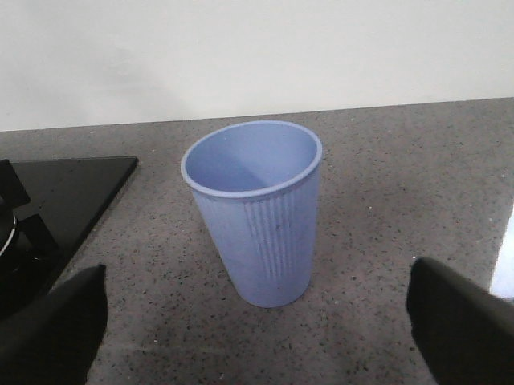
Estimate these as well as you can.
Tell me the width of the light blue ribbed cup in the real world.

69 millimetres

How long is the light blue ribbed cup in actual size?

116 millimetres

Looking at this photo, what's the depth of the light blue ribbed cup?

271 millimetres

